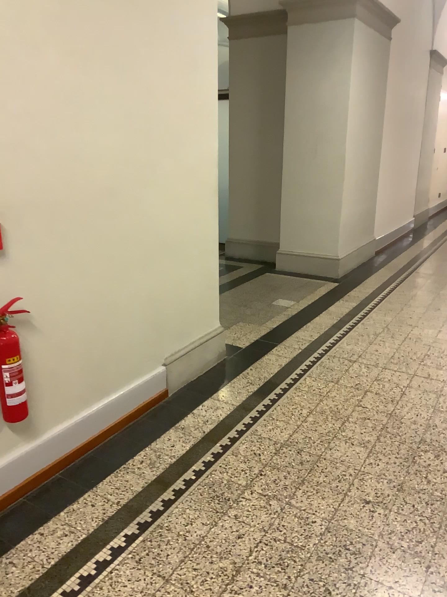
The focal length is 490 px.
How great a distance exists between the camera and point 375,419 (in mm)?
2832

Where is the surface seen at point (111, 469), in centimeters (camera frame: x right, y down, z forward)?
(-54, 86, 241)

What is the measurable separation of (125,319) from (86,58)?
1.32 meters

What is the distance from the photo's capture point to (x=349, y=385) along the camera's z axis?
10.7 ft

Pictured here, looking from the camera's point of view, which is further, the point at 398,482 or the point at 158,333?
the point at 158,333

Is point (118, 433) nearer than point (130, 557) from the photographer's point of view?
No

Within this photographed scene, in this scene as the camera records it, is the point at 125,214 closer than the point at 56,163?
No

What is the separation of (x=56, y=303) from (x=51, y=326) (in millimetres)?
110

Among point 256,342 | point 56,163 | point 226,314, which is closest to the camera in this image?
point 56,163

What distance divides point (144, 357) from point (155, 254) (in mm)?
612

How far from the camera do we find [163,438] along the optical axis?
8.77ft

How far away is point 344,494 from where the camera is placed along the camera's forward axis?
224 centimetres

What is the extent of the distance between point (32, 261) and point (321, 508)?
166cm

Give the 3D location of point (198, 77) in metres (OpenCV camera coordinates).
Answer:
(-0.15, -1.30, 3.00)

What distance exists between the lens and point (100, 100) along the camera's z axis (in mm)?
2346

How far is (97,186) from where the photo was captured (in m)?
2.42

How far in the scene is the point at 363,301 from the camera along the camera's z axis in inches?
191

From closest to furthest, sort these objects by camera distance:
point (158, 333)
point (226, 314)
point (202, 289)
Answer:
point (158, 333)
point (202, 289)
point (226, 314)

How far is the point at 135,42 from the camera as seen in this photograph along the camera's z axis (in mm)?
2475

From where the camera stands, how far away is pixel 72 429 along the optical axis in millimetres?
2482

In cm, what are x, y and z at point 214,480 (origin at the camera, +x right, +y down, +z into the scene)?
(-4, 89, 235)

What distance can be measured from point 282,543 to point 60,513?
94 cm

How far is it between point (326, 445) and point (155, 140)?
1.89 meters
